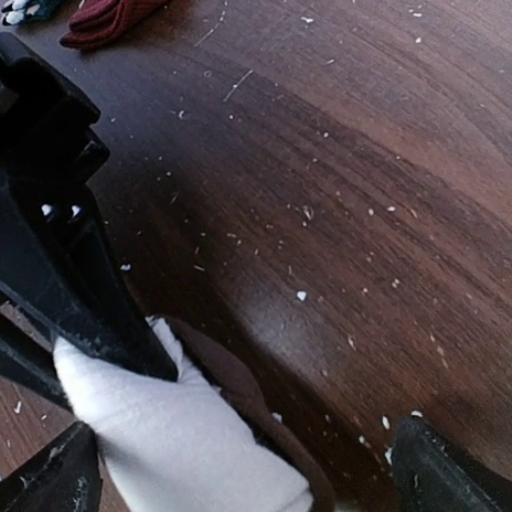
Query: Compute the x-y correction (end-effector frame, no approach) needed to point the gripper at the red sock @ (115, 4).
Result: 7 centimetres left, then 14 centimetres up
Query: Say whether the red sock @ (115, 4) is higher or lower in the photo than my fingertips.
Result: higher
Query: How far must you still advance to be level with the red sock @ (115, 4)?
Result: 15 centimetres
